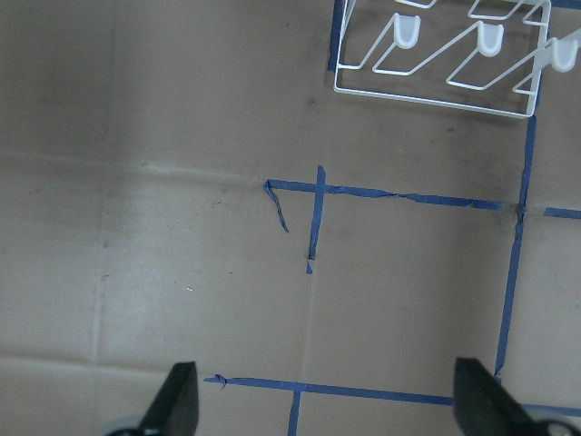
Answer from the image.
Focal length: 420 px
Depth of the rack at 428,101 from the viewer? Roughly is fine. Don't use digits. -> Forty-eight centimetres
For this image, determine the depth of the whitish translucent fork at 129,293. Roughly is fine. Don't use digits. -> Not in the image
